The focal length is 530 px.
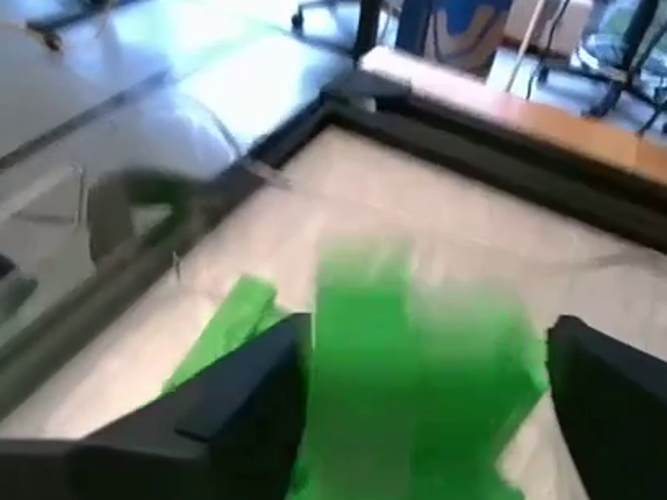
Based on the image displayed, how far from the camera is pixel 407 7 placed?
74.21 inches

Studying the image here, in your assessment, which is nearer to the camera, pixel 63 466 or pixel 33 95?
pixel 63 466

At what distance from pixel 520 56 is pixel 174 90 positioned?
1.528 meters

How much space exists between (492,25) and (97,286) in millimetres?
2135

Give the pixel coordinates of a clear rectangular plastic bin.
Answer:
(81, 207)

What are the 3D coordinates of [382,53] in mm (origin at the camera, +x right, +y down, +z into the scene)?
(51, -203, 544)

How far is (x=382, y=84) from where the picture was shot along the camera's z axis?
1.509 ft

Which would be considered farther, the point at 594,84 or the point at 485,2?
the point at 594,84

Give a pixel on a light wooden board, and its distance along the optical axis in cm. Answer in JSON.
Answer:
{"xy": [617, 141], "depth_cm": 46.2}

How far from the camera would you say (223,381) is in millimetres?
75

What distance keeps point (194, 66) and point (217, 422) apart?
236.2 centimetres

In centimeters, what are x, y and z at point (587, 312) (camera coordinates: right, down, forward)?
(15.8, 3.9, 32.0)

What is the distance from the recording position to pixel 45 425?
0.240 meters

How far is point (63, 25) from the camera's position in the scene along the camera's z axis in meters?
2.339

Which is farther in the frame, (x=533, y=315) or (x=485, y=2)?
(x=485, y=2)

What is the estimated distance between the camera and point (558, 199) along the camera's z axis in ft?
1.261

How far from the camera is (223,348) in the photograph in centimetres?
22.1

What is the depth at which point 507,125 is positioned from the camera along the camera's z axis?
442mm

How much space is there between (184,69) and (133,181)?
6.801 ft

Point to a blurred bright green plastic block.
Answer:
(426,363)
